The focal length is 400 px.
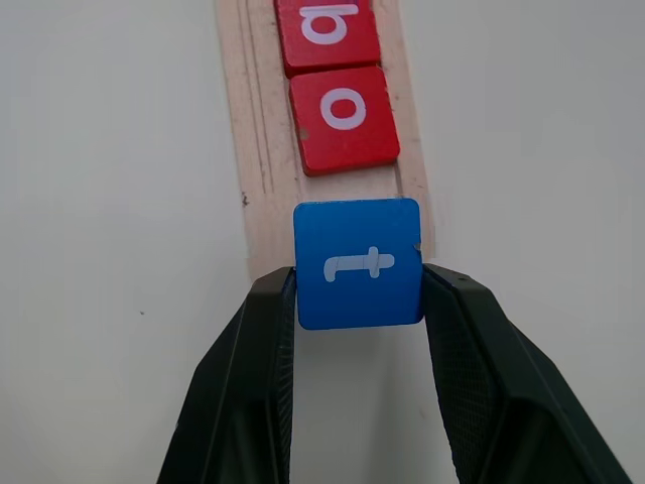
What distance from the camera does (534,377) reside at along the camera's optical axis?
0.202 feet

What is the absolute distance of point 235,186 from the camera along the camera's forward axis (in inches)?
5.61

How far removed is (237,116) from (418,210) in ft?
0.263

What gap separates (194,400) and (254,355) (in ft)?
0.037

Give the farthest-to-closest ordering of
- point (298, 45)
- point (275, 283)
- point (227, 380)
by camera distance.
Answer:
1. point (298, 45)
2. point (275, 283)
3. point (227, 380)

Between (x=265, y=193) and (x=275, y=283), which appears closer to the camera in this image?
(x=275, y=283)

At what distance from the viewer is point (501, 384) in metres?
0.061

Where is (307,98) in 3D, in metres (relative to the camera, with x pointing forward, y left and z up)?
(0.126, 0.003, 0.046)

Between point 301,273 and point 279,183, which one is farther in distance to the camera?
point 279,183

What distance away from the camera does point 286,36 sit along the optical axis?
126 mm

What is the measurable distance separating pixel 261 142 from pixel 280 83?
0.022 meters

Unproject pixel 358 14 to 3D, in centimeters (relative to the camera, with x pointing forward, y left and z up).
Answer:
(12.6, -1.3, 7.3)

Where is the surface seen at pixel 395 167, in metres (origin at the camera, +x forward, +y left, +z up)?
(0.141, -0.028, 0.026)

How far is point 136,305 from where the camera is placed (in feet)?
0.466

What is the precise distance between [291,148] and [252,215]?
0.090ft

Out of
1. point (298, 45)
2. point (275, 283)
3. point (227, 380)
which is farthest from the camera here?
point (298, 45)

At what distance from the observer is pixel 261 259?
14.2cm

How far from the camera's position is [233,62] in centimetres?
14.2

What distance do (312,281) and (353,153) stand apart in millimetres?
50

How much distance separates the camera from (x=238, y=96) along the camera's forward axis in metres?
0.142

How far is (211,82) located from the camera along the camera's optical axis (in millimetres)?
143

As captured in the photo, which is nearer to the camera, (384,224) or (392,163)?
(384,224)
